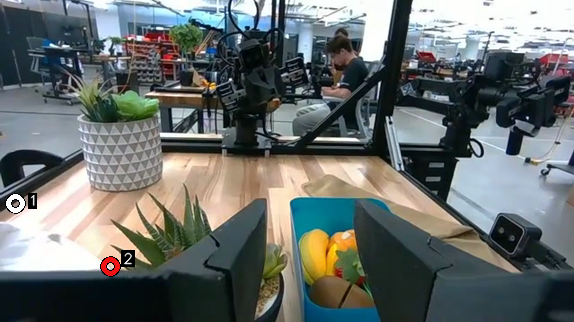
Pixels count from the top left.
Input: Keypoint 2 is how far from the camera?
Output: 13.3 inches
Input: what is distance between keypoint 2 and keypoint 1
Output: 10.3 inches
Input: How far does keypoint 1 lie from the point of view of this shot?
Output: 18.2 inches
